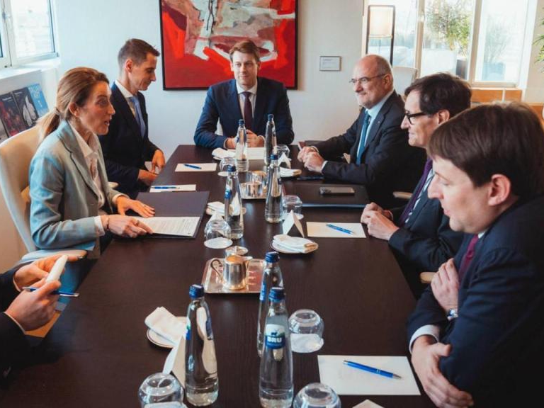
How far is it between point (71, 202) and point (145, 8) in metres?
3.11

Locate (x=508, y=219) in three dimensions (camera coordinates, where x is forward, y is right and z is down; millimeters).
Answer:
(1305, 510, 34)

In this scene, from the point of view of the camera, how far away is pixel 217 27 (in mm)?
5193

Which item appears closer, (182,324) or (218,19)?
(182,324)

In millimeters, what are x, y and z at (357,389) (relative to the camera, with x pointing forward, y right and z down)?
(1290, 183, 397)

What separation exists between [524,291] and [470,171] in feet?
0.93

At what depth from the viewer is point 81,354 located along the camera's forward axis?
1.41m

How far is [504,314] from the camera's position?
1256 mm

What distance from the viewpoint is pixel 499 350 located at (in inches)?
50.0

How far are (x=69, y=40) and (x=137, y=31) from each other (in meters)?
0.60

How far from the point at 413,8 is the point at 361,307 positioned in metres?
8.75

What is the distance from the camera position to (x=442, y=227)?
2139 millimetres

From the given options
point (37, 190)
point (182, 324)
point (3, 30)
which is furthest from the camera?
point (3, 30)

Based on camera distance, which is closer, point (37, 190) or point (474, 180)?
point (474, 180)

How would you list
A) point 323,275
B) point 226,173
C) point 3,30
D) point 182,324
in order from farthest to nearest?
point 3,30, point 226,173, point 323,275, point 182,324

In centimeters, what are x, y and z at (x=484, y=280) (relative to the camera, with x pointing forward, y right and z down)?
(130, 46, 16)

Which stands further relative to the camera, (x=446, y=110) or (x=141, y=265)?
(x=446, y=110)

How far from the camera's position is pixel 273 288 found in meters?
1.22

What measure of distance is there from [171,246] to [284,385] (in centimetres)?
102

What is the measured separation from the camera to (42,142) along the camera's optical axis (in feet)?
8.28

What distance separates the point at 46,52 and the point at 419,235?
16.4 feet

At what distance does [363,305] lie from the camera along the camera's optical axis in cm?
169

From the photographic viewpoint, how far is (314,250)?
2082mm
